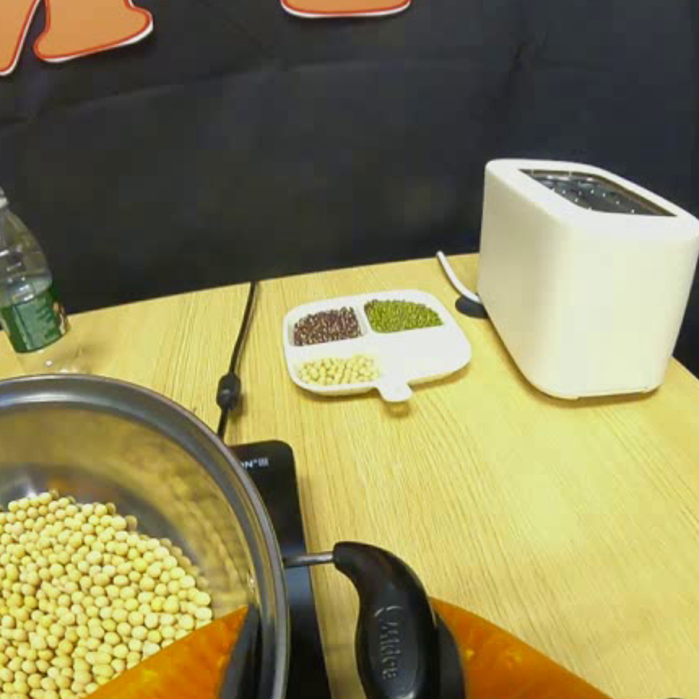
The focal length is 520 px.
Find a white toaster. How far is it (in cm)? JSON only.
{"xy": [582, 273], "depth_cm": 31.0}
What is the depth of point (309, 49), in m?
0.518
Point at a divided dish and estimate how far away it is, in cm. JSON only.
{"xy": [376, 345], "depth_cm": 46.8}
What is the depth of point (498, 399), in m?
0.402
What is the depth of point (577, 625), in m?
0.234
